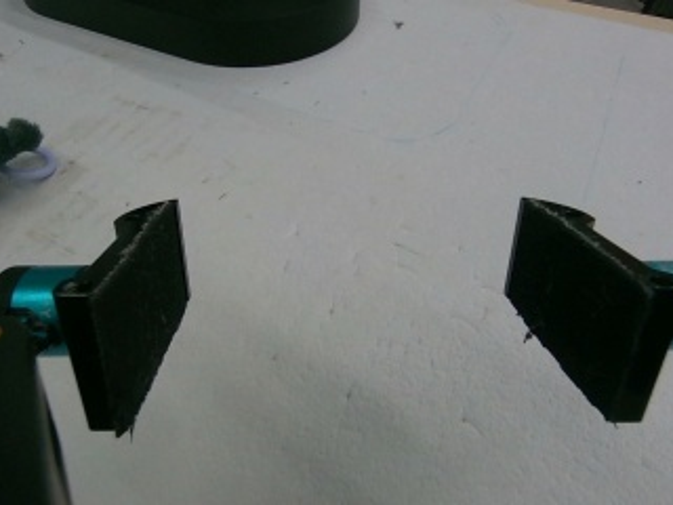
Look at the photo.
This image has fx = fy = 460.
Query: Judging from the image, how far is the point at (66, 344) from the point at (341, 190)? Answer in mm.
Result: 159
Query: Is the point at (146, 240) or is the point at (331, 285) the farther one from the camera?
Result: point at (331, 285)
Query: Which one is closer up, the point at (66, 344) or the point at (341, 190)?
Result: point at (66, 344)
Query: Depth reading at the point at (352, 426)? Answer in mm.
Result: 146
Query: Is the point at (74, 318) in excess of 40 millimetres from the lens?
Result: Yes.
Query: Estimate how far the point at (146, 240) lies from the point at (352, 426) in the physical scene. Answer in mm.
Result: 92
